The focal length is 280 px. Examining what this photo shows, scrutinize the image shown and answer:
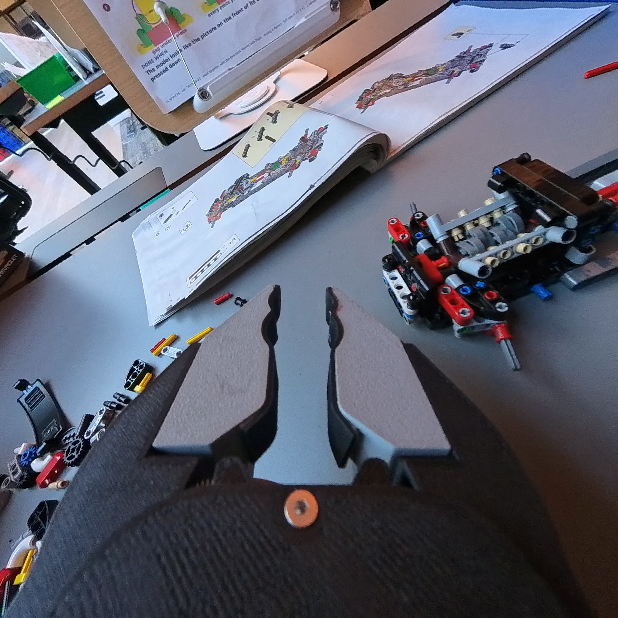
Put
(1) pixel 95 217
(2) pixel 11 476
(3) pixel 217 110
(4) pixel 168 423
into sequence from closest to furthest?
(4) pixel 168 423, (2) pixel 11 476, (3) pixel 217 110, (1) pixel 95 217

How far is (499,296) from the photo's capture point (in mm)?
138

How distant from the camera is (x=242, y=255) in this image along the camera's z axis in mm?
251

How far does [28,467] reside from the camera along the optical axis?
8.17 inches

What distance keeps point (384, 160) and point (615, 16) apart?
252 millimetres

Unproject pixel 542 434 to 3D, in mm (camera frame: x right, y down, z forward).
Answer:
(105, 57, 126)

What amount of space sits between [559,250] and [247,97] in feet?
1.67

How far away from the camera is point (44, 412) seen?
23.7 centimetres

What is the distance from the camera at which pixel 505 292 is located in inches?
6.00

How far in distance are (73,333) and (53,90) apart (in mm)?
1697

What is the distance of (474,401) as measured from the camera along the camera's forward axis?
0.464 feet

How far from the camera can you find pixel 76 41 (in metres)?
1.12

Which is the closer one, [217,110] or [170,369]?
[170,369]

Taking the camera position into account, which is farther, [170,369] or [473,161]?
[473,161]

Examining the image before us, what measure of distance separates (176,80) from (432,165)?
0.31m

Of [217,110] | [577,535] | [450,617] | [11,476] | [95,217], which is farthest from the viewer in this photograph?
[95,217]

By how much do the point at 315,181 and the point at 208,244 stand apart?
0.402ft

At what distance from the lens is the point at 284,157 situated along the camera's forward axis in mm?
298

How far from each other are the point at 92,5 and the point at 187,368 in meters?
0.43

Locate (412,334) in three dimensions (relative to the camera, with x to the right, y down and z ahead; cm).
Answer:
(6.3, 1.5, 17.1)

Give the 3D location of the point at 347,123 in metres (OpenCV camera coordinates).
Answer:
(0.037, -0.177, 0.270)

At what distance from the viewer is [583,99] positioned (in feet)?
0.74

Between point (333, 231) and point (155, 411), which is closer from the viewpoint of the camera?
point (155, 411)
